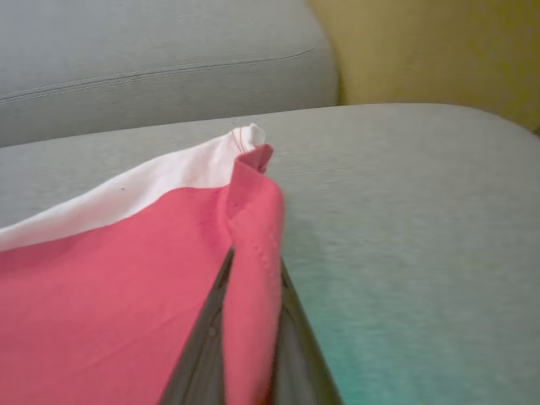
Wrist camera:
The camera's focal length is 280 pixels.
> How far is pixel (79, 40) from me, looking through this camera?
32.4 cm
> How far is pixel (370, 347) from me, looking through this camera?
11.7 cm
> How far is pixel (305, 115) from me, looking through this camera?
23.6 cm
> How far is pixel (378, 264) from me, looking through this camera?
14.2 cm
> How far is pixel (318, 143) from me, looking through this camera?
20.7 cm
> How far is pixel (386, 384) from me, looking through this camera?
10.9 cm
